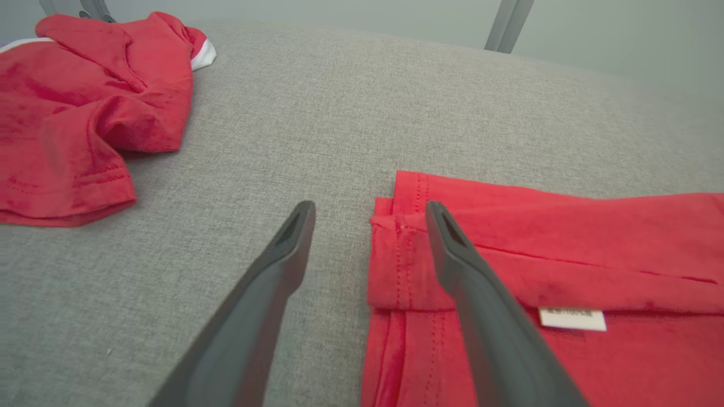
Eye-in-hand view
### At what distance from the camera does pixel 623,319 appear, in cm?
12.5 centimeters.

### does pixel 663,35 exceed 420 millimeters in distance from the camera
Yes.

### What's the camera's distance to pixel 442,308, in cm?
11.1 centimeters.

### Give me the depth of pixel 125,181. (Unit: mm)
140 millimeters.

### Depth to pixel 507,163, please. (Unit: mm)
190 millimeters.

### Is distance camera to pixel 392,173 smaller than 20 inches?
Yes.

